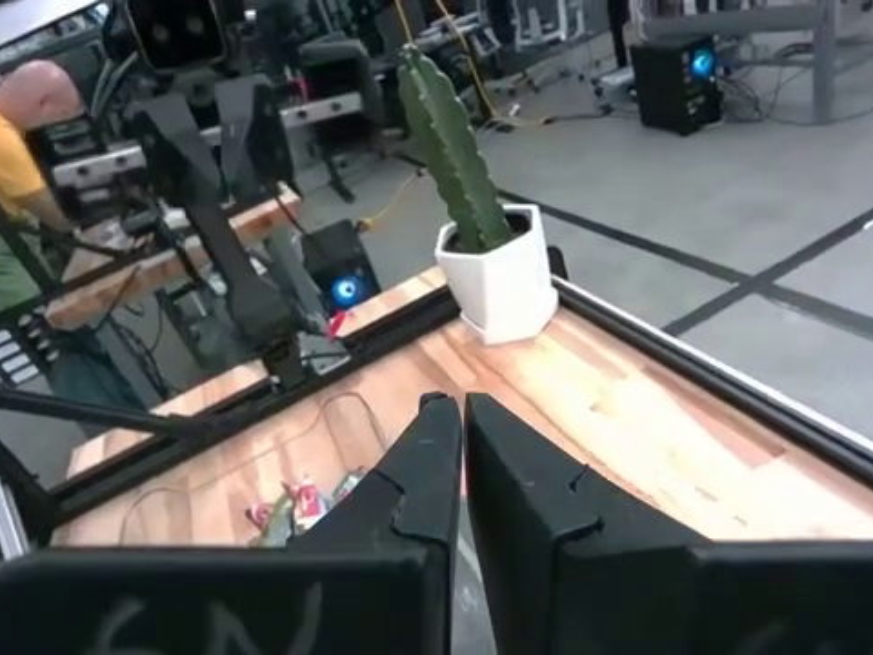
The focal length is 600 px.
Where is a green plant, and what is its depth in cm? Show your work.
Pixel: (437, 111)
Edges: (409, 47), (489, 250)
Apparent size = √((489 - 409)² + (250 - 47)²) = 218 px
True size ≈ 24.5 cm
Depth = focal length × true size / apparent size = 600 × 24.5 / 218 = 67.4 cm
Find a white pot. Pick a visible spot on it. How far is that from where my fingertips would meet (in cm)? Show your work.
Where the fingertips would meet: at (472, 424), depth ≈ 10.9 cm
White pot: at (501, 279), depth ≈ 71.4 cm
Ahead = object depth - fingertip depth = 71.4 - 10.9 = 60.5 cm
Right of the fingertips ≈ 9.3 cm
Down from the fingertips ≈ -7.1 cm
Total distance = √(ahead² + right² + down²) = √(60.5² + 9.3² + (-7.1)²) = 61.6 cm
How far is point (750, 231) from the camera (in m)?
2.34
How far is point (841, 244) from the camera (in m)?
2.08
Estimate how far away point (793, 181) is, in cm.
253.9
